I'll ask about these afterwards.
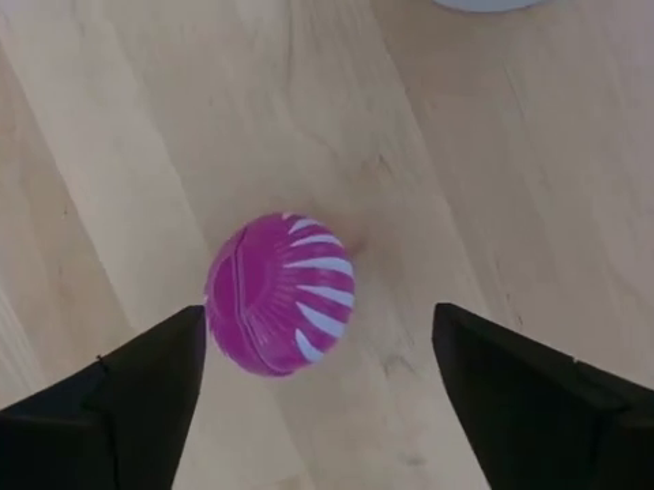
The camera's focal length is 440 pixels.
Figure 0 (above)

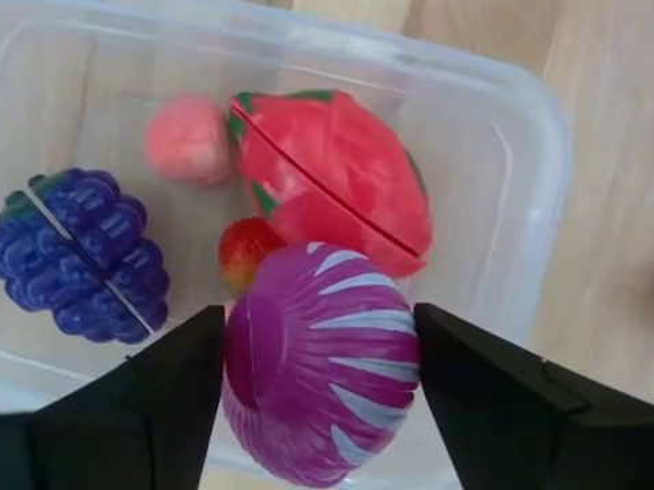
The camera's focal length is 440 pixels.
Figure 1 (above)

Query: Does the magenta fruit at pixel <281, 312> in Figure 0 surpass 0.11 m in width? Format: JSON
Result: {"answer": false}
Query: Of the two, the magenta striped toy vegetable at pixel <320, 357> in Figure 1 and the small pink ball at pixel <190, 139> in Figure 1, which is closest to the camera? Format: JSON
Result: {"answer": "magenta striped toy vegetable"}
